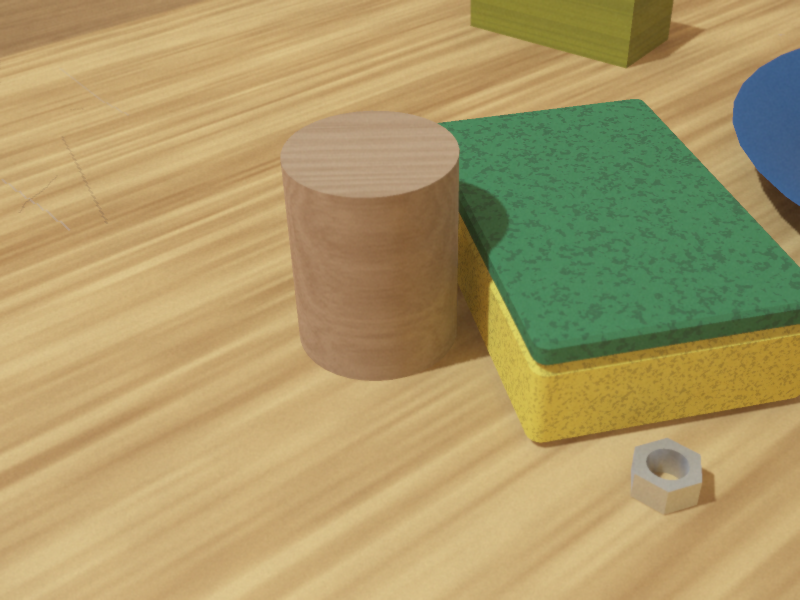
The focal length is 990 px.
the cylinder at (373, 241) to the nut at (669, 463) dist (centimeters): 7.5
the sponge at (617, 273) distance to camera (centimeters): 21.0
the spot at pixel (548, 326) camera range (centimeters): 19.7
depth to the spot at pixel (65, 34) (centimeters): 202.1
